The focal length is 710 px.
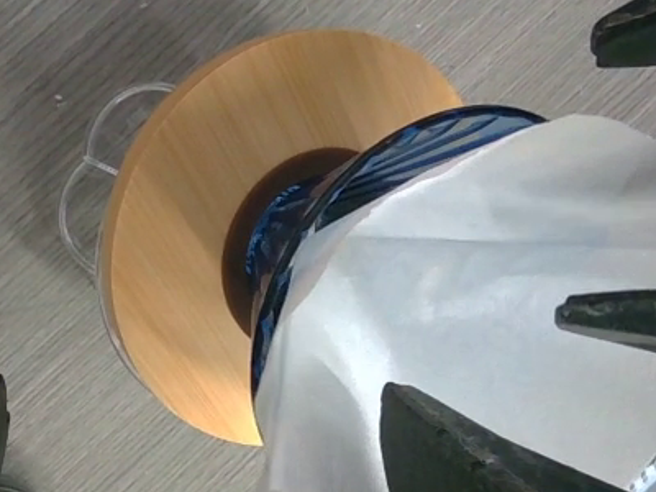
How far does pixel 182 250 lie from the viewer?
7.07 inches

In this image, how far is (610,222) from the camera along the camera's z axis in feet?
0.485

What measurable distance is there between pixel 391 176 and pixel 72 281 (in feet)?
0.568

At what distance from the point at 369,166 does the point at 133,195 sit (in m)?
0.066

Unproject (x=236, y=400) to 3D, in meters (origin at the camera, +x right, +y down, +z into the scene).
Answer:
(-0.026, 0.045, 0.200)

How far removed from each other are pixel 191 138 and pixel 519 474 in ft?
0.368

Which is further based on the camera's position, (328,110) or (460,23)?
(460,23)

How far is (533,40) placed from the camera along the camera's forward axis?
34.9cm

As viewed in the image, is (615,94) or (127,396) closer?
(127,396)

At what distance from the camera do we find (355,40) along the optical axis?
0.190m

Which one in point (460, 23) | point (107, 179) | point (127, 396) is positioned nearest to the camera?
point (107, 179)

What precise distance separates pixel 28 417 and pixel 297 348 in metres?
0.179

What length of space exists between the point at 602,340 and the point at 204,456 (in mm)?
214

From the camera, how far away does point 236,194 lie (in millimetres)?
183

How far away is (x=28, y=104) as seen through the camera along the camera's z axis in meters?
0.237

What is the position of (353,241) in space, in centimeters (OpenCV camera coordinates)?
(0.4, -0.1, 13.0)

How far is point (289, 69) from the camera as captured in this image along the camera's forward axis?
0.183 m

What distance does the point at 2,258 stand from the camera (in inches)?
9.65

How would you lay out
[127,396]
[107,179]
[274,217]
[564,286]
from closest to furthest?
[564,286], [274,217], [107,179], [127,396]

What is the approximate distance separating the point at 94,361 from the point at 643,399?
0.646 ft

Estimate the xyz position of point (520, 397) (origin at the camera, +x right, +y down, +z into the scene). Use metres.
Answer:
(0.041, 0.033, 0.159)

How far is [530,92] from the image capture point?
357mm

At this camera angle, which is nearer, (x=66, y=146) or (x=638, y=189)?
(x=638, y=189)
